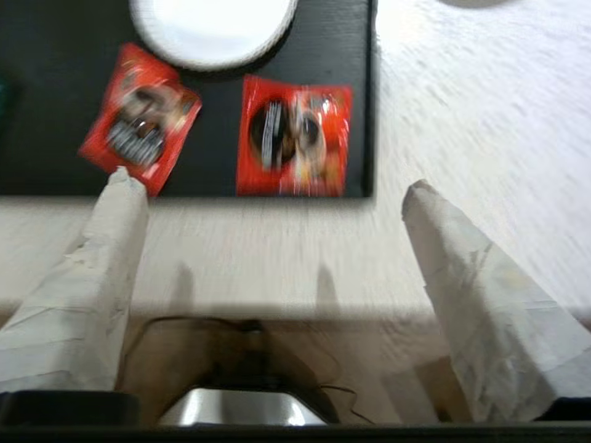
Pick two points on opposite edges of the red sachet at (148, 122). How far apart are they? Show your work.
Physical size: about 6.1 cm
Opposite edges: (103, 103), (185, 139)
Size in the image = sqrt((185 - 103)^2 + (139 - 103)^2) = 90 px
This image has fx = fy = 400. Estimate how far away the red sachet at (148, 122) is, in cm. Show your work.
Depth = focal length * physical size / size in the image = 400 * 6.1 / 90 = 27.1 cm
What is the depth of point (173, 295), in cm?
28.9
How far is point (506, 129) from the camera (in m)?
0.23
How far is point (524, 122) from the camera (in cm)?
23.1
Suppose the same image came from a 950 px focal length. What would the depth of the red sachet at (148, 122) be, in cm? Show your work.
Depth = focal length * physical size / size in the image = 950 * 6.1 / 90 = 64.4 cm
